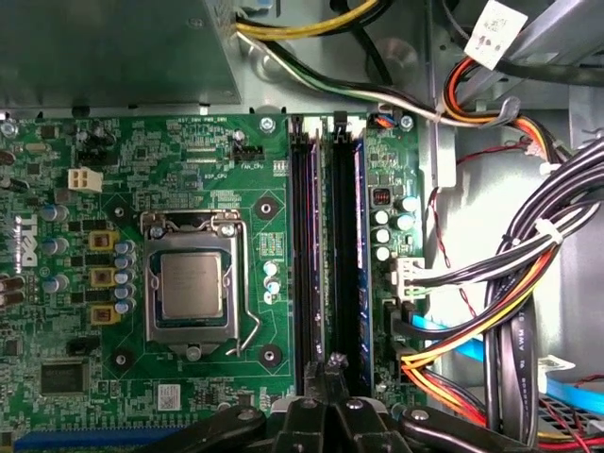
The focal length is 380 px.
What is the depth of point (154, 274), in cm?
18.6
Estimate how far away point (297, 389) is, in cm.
18.5
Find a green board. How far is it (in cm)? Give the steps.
Pixel: (175, 162)
Opposite edges: (140, 118), (147, 426)
Size in the image = sqrt((147 - 140)^2 + (426 - 118)^2) = 308 px
Real size: about 15.8 cm
Depth = focal length * real size / size in the image = 380 * 15.8 / 308 = 19.5 cm
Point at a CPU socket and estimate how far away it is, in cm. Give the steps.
Pixel: (195, 266)
Opposite edges: (193, 211), (197, 359)
Size in the image = sqrt((197 - 193)^2 + (359 - 211)^2) = 148 px
Real size: about 7.4 cm
Depth = focal length * real size / size in the image = 380 * 7.4 / 148 = 19.0 cm
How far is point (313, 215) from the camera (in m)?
0.190
